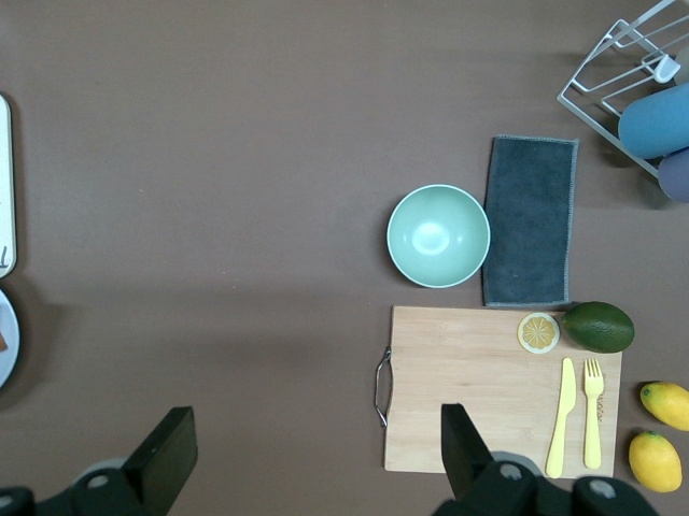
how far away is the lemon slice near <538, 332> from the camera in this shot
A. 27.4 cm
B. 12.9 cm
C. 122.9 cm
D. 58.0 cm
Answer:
D
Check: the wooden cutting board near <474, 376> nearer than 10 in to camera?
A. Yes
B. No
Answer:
B
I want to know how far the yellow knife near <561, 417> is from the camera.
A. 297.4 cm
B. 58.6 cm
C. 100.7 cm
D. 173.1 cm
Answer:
B
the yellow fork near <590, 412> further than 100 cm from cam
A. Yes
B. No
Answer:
B
